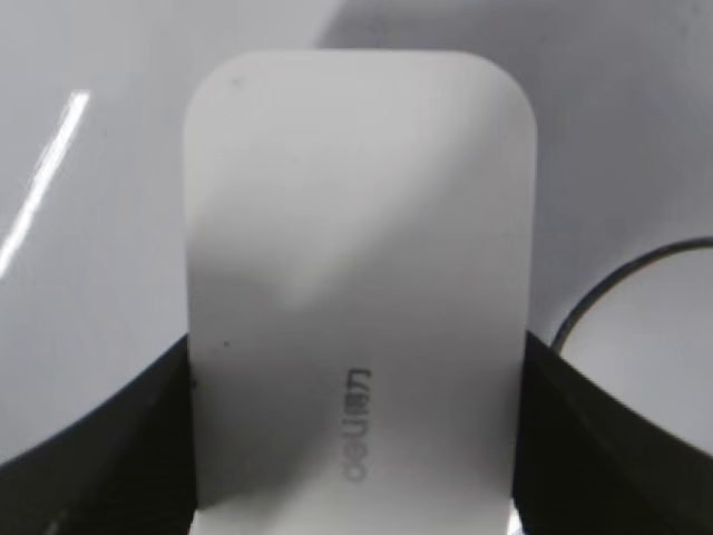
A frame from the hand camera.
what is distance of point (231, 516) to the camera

about 10.1 cm

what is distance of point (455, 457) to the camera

about 10.1 cm

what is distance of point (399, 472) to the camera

about 10.1 cm

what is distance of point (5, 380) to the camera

about 19.9 cm

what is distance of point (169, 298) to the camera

about 18.3 cm

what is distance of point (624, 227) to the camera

about 16.1 cm

